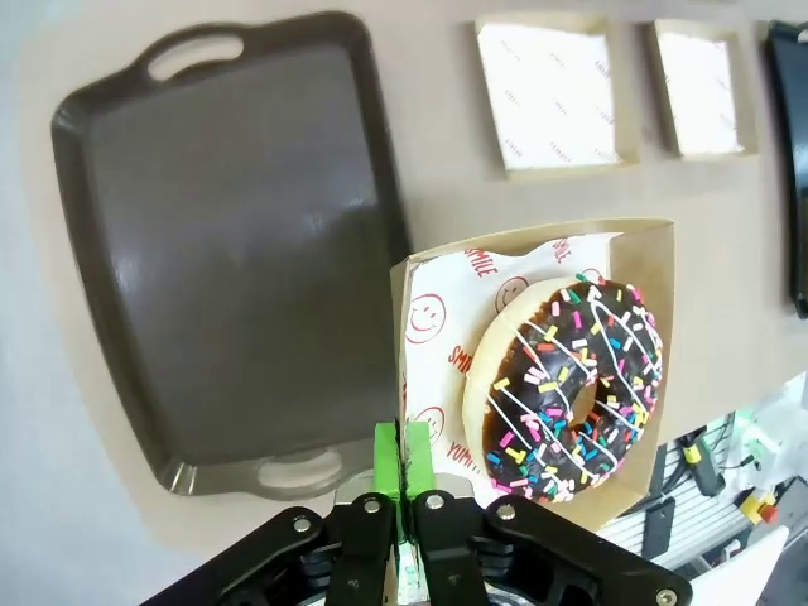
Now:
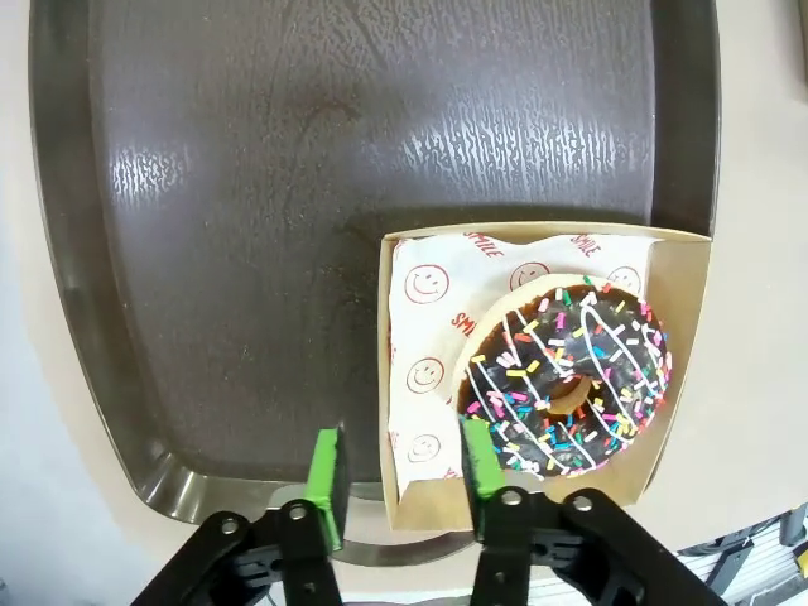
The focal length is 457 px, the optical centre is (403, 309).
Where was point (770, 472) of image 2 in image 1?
hidden
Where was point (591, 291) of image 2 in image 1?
moved
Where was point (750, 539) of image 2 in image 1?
[668, 496]
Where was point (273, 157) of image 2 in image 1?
[203, 293]
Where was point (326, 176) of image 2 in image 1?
[229, 299]
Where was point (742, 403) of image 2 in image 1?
hidden
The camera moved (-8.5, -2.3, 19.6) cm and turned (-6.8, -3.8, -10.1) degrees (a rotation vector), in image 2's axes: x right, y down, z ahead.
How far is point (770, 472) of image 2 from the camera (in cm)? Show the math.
In image 1: hidden, so can't triangulate
Depth by eye ≈ 25.5 cm
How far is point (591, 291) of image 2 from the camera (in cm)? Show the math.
In image 1: it moved, so can't triangulate
Depth by eye ≈ 16.0 cm
